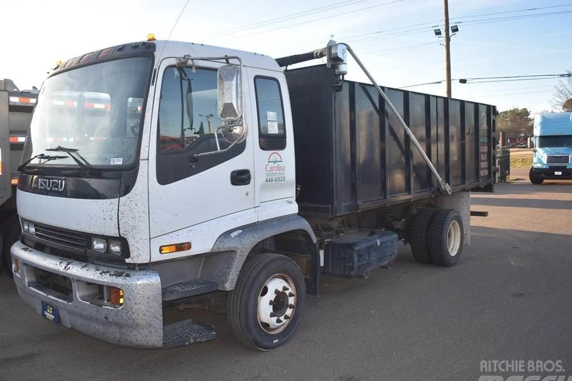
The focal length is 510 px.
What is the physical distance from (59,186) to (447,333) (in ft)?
13.1

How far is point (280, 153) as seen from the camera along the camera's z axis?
16.4 ft

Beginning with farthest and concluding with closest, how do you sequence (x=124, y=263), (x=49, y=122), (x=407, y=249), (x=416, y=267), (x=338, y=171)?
(x=407, y=249), (x=416, y=267), (x=338, y=171), (x=49, y=122), (x=124, y=263)

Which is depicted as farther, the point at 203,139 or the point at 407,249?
the point at 407,249

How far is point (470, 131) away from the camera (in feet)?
30.8

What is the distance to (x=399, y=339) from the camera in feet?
16.8

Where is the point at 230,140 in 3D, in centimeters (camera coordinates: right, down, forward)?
(-49, -44, 444)

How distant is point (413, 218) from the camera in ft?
27.1

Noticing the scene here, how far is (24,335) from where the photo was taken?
528cm

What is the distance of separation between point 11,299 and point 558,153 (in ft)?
79.8

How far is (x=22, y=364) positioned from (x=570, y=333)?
5311 millimetres

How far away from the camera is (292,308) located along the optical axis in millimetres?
5012

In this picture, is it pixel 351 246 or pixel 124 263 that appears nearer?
pixel 124 263

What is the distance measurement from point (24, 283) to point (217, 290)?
1.83 metres

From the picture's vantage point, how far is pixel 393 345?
4964mm

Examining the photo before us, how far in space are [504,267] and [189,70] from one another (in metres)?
6.25

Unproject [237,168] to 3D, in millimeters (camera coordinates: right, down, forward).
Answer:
(-438, -197, 4530)

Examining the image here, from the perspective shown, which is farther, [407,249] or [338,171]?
[407,249]

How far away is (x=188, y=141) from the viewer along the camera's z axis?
417 cm

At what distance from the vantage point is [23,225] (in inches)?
195

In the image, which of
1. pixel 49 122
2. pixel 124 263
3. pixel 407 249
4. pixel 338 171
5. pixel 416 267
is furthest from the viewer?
pixel 407 249

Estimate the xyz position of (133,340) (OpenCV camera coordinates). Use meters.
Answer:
(-1.17, 1.14, 3.84)

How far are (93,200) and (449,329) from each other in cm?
380
